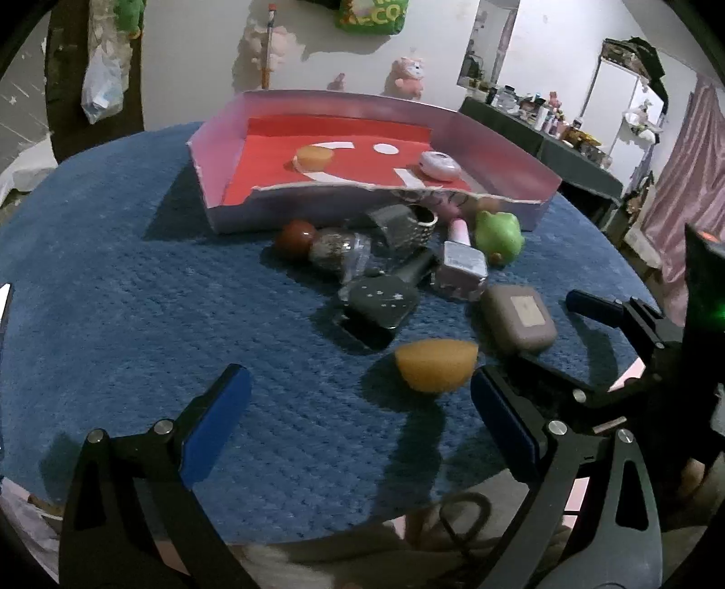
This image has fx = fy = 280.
**Question:** Who's farther from the camera here, the tray seen at [317, 102] or point [441, 129]?
**Answer:** It would be point [441, 129].

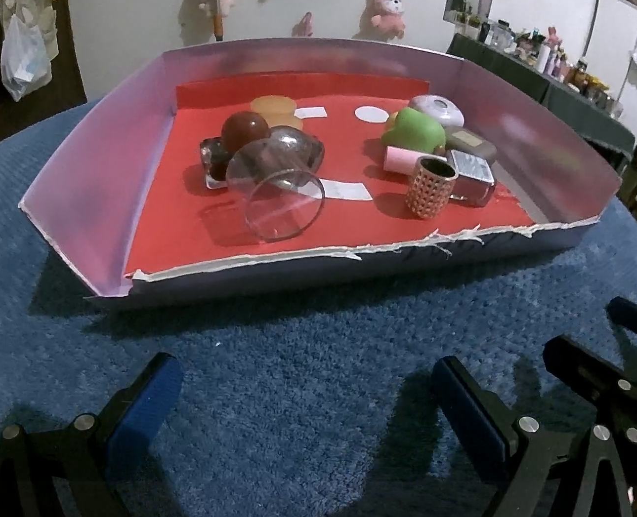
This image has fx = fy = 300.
**Question:** Who's farther from the camera here, point [466, 297] or the square jar seen at [471, 176]?
**Answer:** It would be the square jar seen at [471, 176].

